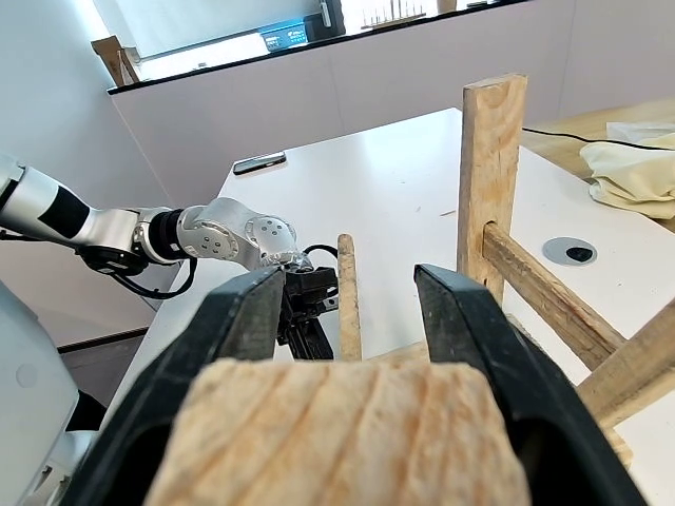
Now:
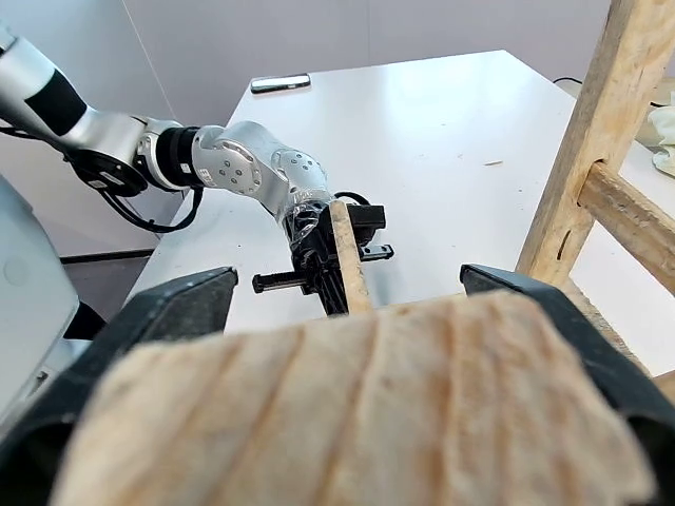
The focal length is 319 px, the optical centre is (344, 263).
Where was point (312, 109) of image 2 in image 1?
[287, 182]
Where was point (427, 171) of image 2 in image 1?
[388, 227]
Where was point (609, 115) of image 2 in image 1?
[483, 189]
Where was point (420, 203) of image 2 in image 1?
[383, 258]
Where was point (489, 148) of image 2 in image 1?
[441, 199]
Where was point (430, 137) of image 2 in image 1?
[390, 196]
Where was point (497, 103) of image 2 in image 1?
[445, 158]
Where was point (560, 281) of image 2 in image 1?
hidden
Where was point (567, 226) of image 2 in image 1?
[482, 275]
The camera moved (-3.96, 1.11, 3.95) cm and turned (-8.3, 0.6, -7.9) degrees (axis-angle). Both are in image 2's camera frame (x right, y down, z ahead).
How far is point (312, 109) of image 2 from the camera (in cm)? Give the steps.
In image 1: (287, 182)
Lens distortion: small
Without the rotation = (287, 182) rotated by (8.3, -0.6, 7.9) degrees = (296, 123)
Parallax in x = 296 − 312 = -16 px
Pixels from centre = 296 − 344 = -48 px
Depth = (focal length × move right − pixels from centre × move ahead) ÷ parallax = (319 × (-3.96) − (-48) × 3.95) ÷ (-16) = (-1263.24 − (-189.6)) ÷ (-16) = -1073.64 ÷ (-16) = 67.1 cm
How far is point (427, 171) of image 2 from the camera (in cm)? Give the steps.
In image 1: (388, 227)
Lens distortion: small
Without the rotation = (388, 227) rotated by (8.3, -0.6, 7.9) degrees = (394, 186)
Parallax in x = 394 − 427 = -33 px
Pixels from centre = 394 − 344 = 50 px
Depth = (focal length × move right − pixels from centre × move ahead) ÷ parallax = (319 × (-3.96) − 50 × 3.95) ÷ (-33) = (-1263.24 − 197.5) ÷ (-33) = -1460.74 ÷ (-33) = 44.3 cm
